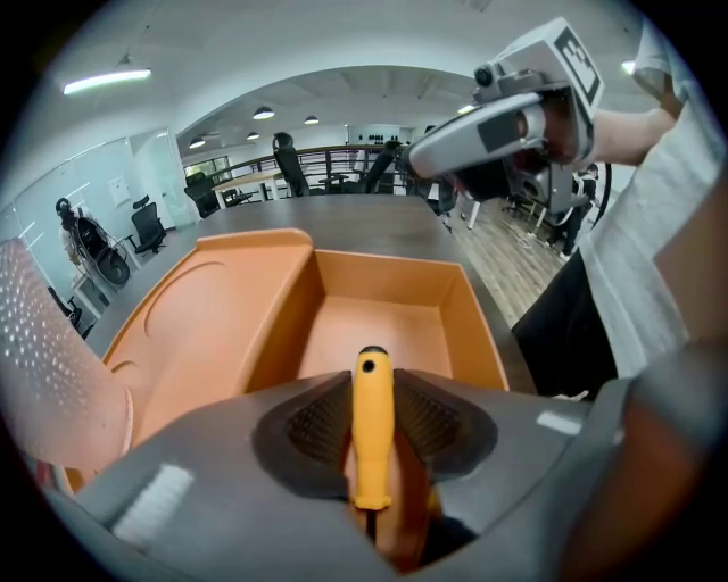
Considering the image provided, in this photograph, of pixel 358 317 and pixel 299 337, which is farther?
pixel 358 317

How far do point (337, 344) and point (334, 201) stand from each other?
1.489ft

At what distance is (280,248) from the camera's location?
130 mm

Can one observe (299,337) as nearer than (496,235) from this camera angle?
Yes

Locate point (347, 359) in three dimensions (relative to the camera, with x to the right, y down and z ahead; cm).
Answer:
(-1.6, 5.7, 13.0)

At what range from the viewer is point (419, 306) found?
17.4 cm

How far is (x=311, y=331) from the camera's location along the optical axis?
145 millimetres

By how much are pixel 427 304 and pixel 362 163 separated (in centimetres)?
282.3

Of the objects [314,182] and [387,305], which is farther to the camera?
[314,182]

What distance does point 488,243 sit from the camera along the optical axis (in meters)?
1.90

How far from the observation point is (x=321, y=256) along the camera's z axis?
14.2cm

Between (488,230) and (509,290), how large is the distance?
4.620 ft

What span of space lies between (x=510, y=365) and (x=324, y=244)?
0.29 m

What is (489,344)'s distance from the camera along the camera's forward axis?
86 millimetres

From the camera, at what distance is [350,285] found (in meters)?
0.16

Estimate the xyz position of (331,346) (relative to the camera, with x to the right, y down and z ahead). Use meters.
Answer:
(-0.031, 0.048, 0.138)

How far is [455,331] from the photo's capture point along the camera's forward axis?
5.11 inches
